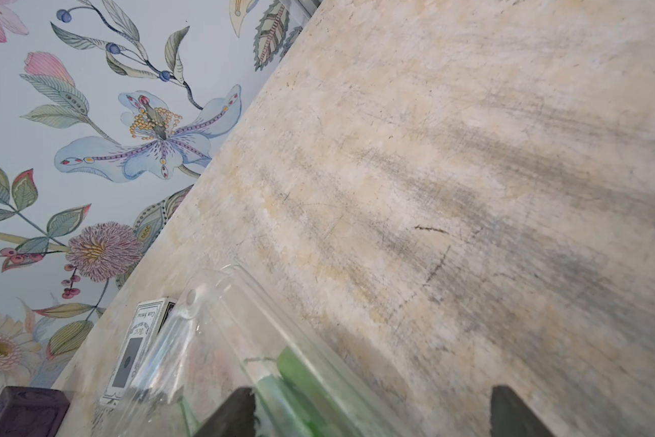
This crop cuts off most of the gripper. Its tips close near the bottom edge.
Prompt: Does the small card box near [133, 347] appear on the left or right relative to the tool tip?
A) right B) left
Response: B

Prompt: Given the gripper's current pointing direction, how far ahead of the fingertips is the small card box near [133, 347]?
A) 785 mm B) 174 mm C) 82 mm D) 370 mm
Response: B

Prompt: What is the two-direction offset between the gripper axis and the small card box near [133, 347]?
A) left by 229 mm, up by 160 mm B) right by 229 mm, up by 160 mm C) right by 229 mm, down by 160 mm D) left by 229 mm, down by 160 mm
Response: D

